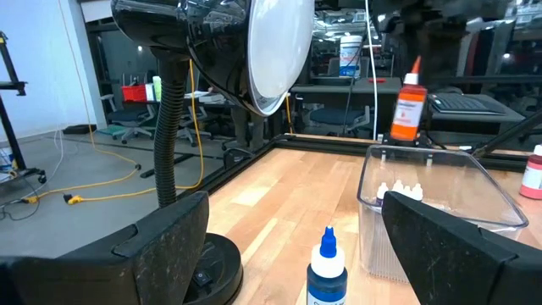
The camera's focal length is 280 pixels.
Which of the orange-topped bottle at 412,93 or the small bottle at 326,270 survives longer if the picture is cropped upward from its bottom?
the orange-topped bottle
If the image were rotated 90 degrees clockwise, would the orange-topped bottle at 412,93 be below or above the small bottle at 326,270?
below
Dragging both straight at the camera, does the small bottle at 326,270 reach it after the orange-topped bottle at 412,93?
no
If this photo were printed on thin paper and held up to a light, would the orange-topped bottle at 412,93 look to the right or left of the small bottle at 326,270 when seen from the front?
right
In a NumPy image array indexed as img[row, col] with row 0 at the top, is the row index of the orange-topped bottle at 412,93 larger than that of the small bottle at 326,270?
no
